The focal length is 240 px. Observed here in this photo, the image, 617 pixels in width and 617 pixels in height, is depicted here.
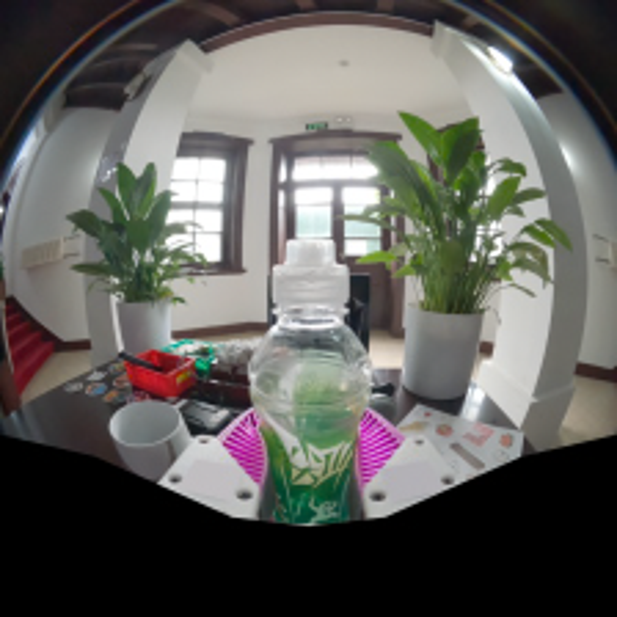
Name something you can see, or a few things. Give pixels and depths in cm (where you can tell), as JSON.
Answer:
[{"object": "dark table", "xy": [70, 422]}, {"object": "clear plastic bottle", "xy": [312, 359]}, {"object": "white cup", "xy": [147, 436], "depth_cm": 18.4}, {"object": "red box", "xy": [161, 370]}]

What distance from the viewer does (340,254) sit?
3519mm

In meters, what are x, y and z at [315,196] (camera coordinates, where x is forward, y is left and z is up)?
(3.423, -0.081, 1.689)

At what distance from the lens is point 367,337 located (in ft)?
3.087

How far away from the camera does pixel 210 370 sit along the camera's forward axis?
0.420m

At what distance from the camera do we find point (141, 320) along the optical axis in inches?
18.43

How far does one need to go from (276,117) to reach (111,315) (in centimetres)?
353.9

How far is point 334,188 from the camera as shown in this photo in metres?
3.317

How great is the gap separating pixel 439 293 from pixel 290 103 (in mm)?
3544

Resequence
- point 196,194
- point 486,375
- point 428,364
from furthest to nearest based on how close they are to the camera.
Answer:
1. point 196,194
2. point 486,375
3. point 428,364

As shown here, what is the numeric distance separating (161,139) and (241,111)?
7.711 feet

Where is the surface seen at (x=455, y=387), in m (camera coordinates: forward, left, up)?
(0.352, -0.258, -0.141)

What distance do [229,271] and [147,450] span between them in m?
3.302

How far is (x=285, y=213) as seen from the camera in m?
3.446

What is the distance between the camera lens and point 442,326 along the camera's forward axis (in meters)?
0.343

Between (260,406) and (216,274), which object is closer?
(260,406)

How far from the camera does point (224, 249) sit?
3.338 meters

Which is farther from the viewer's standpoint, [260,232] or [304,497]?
[260,232]
